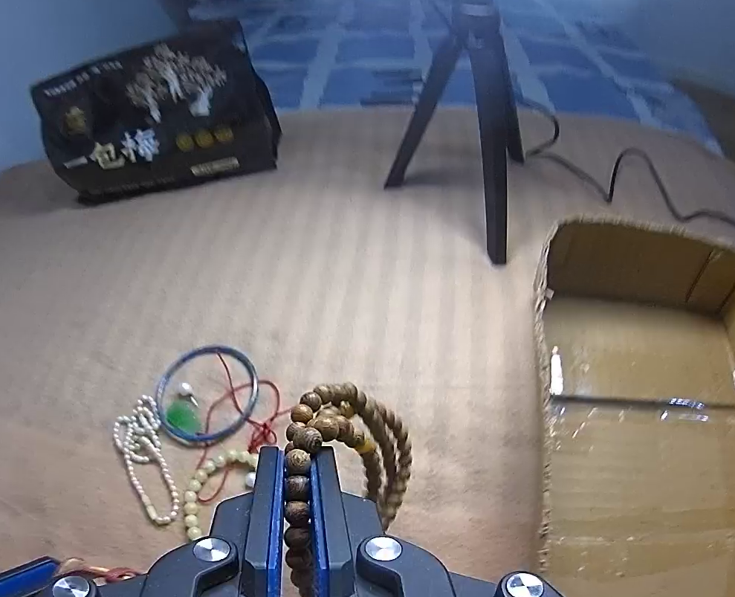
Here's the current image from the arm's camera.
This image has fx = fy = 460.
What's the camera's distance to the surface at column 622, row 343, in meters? It's about 0.263 m away.
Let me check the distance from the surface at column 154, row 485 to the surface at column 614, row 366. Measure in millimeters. roughly 291 mm
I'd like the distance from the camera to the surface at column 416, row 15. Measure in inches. It's roughly 29.3 in from the lens.
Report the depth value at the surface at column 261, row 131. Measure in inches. 15.3 in.
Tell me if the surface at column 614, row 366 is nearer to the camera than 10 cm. No
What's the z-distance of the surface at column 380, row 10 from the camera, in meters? Somewhere near 0.776 m.
